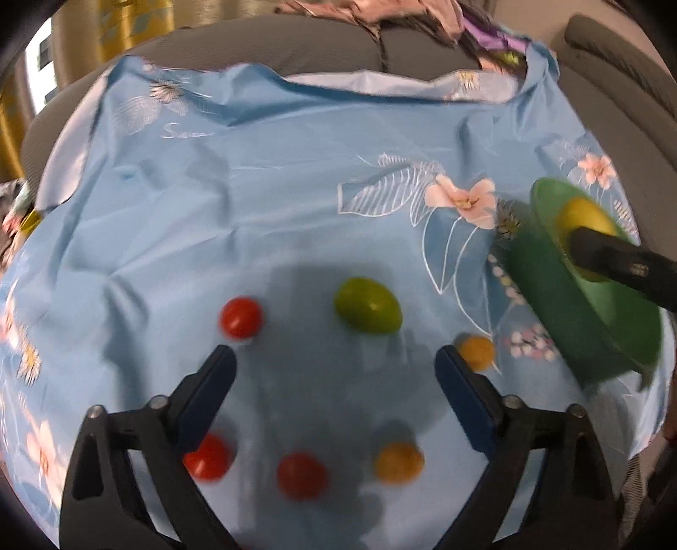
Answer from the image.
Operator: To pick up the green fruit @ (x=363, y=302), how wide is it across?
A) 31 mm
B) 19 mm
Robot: A) 31 mm
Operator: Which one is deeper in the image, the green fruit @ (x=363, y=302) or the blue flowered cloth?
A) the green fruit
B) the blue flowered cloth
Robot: B) the blue flowered cloth
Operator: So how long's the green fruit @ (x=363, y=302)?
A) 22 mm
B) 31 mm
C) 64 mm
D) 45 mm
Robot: D) 45 mm
